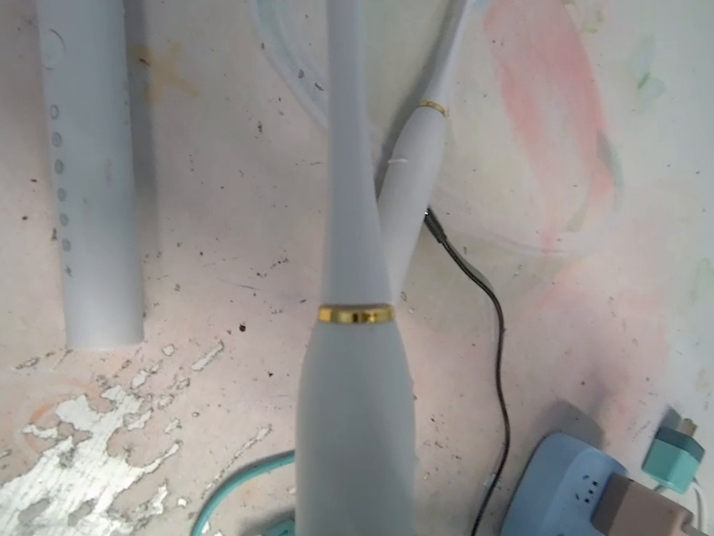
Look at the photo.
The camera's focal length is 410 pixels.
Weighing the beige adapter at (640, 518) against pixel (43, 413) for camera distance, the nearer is pixel (43, 413).
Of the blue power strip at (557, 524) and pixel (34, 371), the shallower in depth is pixel (34, 371).
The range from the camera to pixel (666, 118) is 32.8 cm.
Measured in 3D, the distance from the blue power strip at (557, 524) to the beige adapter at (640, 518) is 5.4 cm.
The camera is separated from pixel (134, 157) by 16.0 cm.
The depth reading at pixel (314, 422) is 7.9 cm.
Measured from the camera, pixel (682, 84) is 33.3 cm away.
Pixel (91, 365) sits 15.6 cm from the camera.
